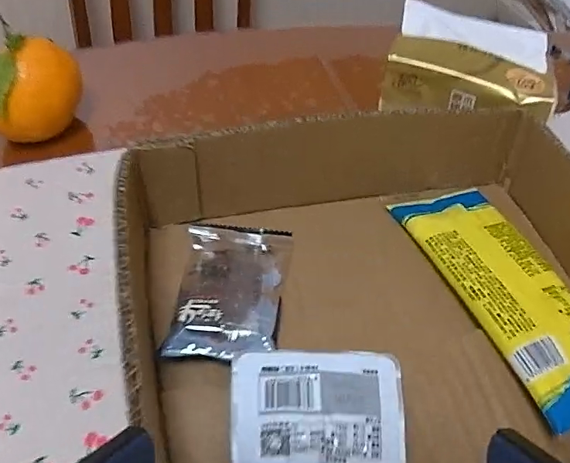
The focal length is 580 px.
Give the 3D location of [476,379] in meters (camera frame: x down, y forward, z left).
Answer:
(0.073, 0.269, -0.095)

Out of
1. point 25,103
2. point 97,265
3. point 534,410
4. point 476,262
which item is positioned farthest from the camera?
point 25,103

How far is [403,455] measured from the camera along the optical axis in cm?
22.8

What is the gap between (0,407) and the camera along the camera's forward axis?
0.856 feet

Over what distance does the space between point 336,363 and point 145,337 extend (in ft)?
0.290

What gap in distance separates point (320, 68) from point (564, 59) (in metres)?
0.288

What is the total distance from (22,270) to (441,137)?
26.9cm

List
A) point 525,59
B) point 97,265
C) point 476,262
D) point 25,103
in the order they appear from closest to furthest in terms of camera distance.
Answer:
point 476,262 → point 97,265 → point 25,103 → point 525,59

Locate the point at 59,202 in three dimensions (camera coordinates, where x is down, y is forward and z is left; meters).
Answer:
(-0.022, 0.369, 0.152)

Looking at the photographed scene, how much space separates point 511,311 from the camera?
0.908 ft

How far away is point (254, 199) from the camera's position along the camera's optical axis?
13.52 inches

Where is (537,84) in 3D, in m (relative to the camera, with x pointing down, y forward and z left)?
(-0.116, 0.399, -0.189)

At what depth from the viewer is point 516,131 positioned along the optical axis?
1.156 ft

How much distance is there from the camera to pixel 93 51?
52.4cm

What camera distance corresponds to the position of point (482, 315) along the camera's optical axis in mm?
280

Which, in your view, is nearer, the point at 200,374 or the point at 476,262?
the point at 200,374

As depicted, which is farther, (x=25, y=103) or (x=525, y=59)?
(x=525, y=59)

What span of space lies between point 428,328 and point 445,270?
0.117 feet

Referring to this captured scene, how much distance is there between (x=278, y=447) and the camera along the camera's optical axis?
22.9 cm

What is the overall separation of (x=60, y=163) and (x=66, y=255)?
0.092 meters

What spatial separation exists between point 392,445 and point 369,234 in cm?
14.2

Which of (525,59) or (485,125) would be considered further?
(525,59)

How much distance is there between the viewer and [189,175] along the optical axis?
0.317 meters
